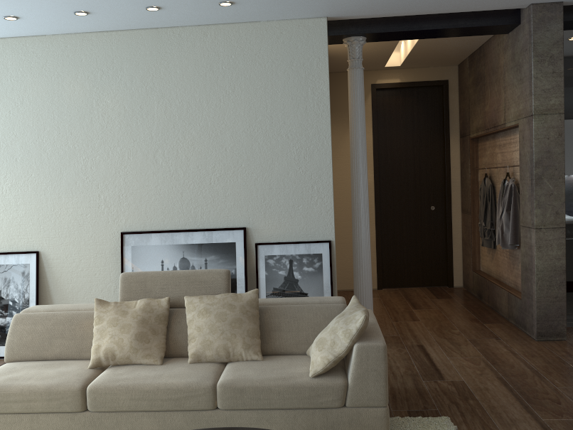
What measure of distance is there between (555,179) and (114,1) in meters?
4.04

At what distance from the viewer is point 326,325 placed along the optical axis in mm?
4200

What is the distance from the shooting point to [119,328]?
4107mm

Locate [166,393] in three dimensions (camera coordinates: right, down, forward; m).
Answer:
(-0.71, 1.05, 3.68)

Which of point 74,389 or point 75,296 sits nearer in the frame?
point 74,389

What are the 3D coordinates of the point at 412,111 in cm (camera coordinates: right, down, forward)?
(172, -140, 867)

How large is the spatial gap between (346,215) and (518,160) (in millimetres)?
2784

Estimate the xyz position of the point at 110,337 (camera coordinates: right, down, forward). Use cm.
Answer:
(-115, 80, 408)

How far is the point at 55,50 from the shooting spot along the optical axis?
230 inches

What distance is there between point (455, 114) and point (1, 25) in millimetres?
5665

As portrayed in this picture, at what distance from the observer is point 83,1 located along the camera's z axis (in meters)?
4.87

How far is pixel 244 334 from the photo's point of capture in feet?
13.4

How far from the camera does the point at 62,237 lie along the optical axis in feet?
19.5

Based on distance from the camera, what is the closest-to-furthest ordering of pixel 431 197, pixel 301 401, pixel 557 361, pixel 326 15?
pixel 301 401 → pixel 557 361 → pixel 326 15 → pixel 431 197

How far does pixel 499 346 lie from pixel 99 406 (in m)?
3.55

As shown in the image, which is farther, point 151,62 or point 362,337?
point 151,62

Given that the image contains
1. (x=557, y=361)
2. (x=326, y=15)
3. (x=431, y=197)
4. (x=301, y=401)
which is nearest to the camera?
(x=301, y=401)

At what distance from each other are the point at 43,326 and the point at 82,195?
1.85 metres

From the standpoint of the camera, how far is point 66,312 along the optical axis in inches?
173

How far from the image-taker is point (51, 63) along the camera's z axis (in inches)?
230

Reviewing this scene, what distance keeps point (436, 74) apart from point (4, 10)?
5536 millimetres

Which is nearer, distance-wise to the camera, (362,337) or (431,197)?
(362,337)

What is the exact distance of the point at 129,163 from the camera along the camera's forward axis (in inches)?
231
